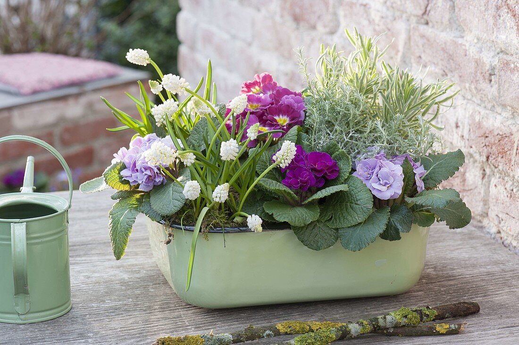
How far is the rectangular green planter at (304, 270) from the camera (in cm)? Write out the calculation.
Edge pixels: (155, 261), (423, 268)
Real size: about 32.8 cm
Size in the image = sqrt((423 - 155)^2 + (268 - 261)^2) = 268 px
Focal length: about 1470 px
Depth = focal length * real size / size in the image = 1470 * 32.8 / 268 = 179.9 cm
